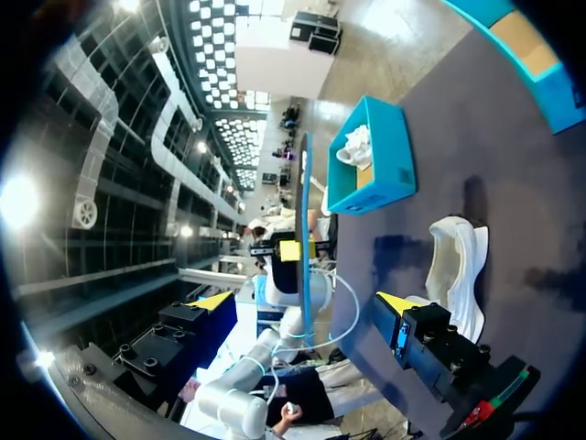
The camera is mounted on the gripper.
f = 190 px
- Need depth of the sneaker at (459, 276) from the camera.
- The sneaker at (459, 276) sits about 21.4 centimeters away.
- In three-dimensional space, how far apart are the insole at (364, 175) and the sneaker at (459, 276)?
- The distance is about 60.5 centimeters.
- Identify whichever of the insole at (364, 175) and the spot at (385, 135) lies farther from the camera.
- The insole at (364, 175) is the more distant one.
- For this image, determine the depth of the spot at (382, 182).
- About 43.0 centimeters from the camera.
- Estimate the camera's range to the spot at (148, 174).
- The camera is 409.6 centimeters from the spot at (148, 174).
